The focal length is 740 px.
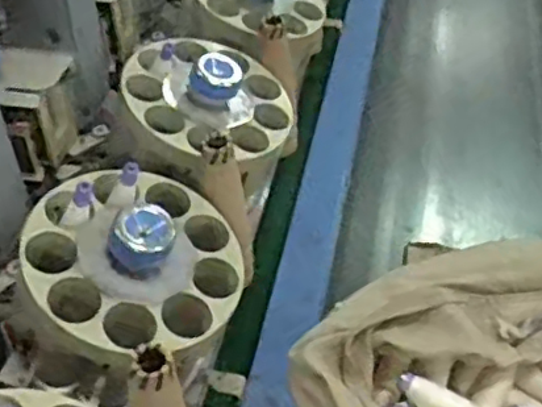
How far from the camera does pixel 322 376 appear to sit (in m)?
0.854

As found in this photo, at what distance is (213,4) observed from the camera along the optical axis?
4.130 feet

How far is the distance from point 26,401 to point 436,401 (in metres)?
0.459

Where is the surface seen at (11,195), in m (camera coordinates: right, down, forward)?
(-0.352, -0.011, 0.993)

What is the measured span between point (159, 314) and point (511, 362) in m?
0.429

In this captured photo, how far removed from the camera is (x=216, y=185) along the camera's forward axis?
95.4 centimetres

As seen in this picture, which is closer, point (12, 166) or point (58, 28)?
point (12, 166)

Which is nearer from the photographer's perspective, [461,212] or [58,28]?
[58,28]

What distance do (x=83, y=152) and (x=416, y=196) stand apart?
1.021 m

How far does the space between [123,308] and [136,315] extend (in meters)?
0.016

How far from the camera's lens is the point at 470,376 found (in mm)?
927

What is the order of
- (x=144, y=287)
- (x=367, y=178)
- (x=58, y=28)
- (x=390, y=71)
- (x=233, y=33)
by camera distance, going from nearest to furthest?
(x=144, y=287) < (x=58, y=28) < (x=233, y=33) < (x=367, y=178) < (x=390, y=71)

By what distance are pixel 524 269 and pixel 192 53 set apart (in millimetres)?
584

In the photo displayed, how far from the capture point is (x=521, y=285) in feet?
3.176

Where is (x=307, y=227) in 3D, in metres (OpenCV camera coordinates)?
(0.081, 0.053, 1.673)

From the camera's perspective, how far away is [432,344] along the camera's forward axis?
88.3 centimetres

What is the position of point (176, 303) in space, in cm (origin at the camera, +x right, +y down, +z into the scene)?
(-10.5, 11.1, 82.6)

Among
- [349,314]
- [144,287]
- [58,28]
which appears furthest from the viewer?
[58,28]

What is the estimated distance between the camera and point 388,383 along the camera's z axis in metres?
0.904

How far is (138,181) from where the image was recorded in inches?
35.75

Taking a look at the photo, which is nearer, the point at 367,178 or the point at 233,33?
the point at 233,33

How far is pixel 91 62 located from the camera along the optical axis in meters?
1.192

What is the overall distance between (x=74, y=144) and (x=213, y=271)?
493 mm
